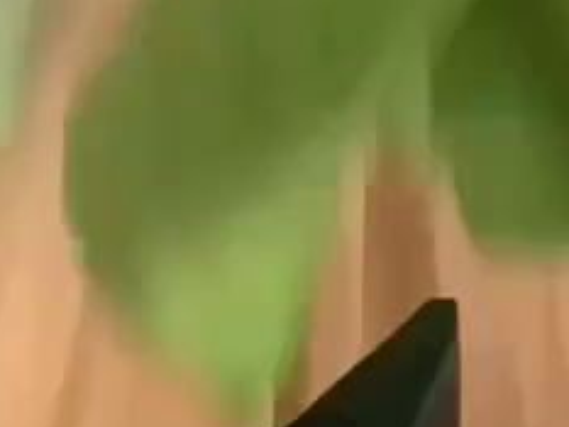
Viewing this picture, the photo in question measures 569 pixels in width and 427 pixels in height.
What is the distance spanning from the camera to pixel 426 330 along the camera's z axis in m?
0.09

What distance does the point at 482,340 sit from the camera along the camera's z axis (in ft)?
1.42

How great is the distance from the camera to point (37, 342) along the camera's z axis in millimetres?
423

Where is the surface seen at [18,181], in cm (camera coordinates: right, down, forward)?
(-13.8, -1.7, 46.7)

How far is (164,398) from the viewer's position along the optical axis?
41.1 cm

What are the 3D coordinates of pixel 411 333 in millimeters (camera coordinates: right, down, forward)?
(15, 14, 92)

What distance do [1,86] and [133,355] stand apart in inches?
6.38

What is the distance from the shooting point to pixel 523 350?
431mm

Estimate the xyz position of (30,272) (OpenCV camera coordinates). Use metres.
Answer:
(-0.125, 0.029, 0.442)

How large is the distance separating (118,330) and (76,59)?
178 millimetres

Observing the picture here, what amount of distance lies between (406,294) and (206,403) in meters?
0.12

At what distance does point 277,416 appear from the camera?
1.341ft

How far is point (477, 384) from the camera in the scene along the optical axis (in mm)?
420

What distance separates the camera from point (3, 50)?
1.489ft

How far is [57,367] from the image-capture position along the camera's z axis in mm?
417

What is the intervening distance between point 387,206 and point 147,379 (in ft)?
0.53
